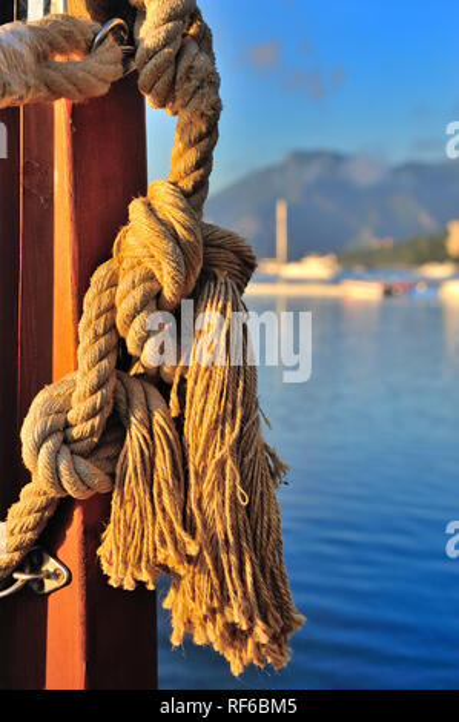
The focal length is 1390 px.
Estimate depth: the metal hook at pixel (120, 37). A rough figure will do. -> 4 feet.
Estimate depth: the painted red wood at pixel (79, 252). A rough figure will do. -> 4 feet.
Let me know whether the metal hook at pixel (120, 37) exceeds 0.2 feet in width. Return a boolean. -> False
